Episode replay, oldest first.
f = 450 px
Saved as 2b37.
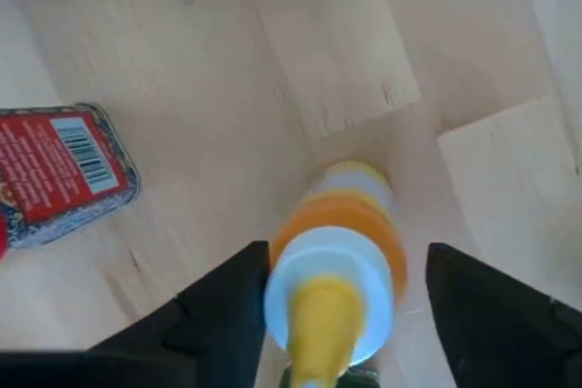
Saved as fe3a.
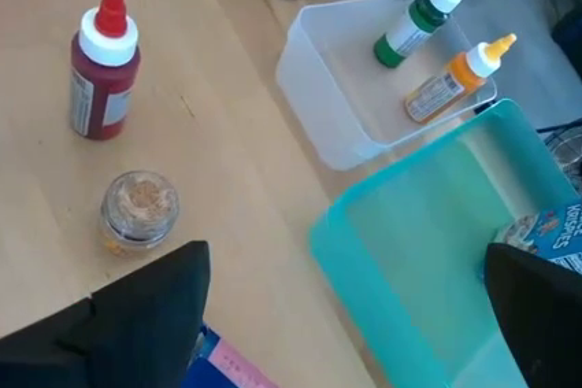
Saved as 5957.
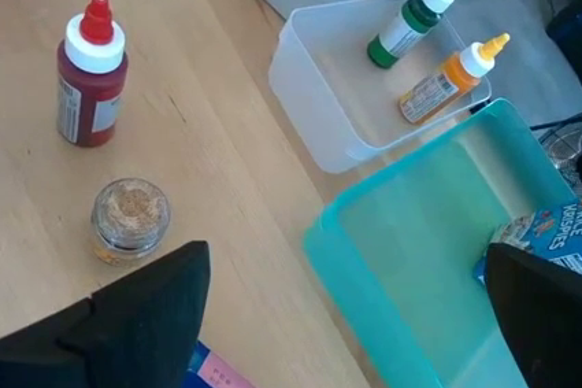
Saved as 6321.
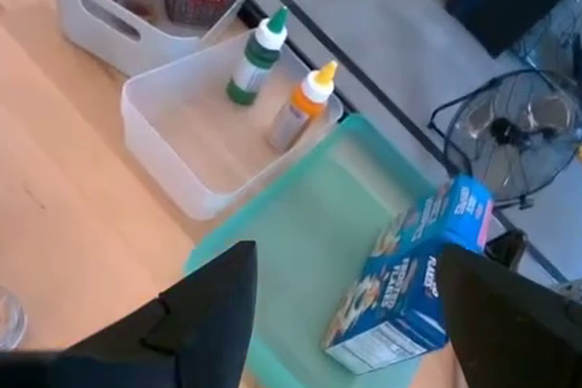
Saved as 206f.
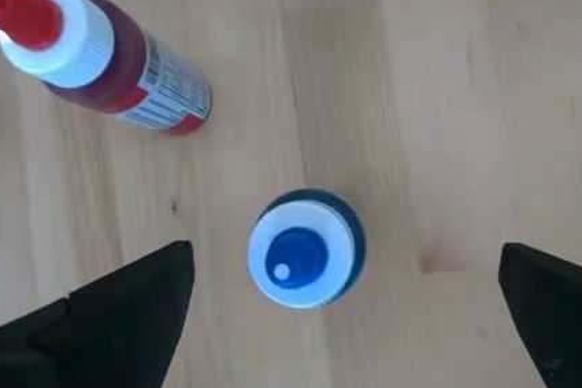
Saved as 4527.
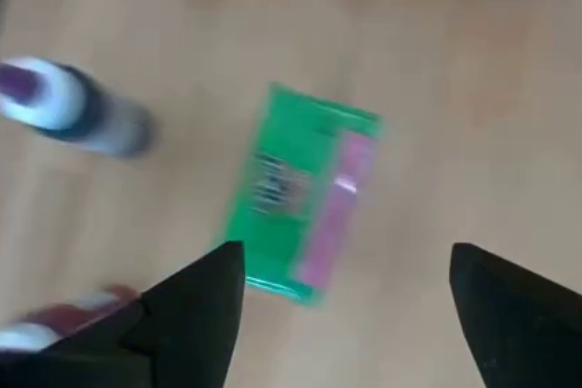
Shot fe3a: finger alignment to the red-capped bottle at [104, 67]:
Left 119 millimeters / up 32 millimeters
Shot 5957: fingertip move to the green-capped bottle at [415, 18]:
Right 84 millimeters / up 56 millimeters / forward 337 millimeters
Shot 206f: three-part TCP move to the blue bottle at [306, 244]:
Left 12 millimeters / up 5 millimeters / back 1 millimeter
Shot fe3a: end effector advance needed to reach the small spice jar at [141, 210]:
121 millimeters
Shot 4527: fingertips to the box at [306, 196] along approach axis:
42 millimeters
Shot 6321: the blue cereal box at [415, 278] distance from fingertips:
223 millimeters
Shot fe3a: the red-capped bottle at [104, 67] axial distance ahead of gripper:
143 millimeters
